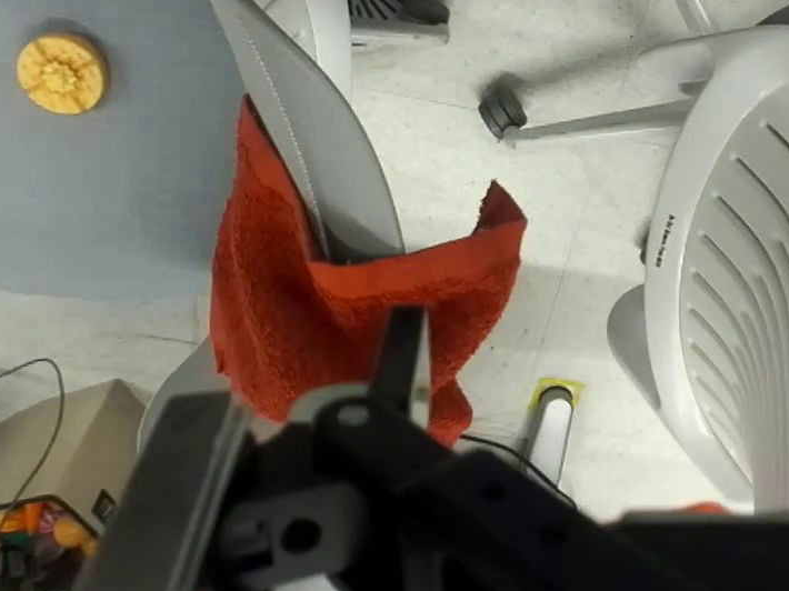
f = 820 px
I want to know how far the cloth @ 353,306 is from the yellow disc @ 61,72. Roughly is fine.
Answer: 531mm
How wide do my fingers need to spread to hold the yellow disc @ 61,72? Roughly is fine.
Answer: 78mm
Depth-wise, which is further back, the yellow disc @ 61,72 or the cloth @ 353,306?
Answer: The yellow disc
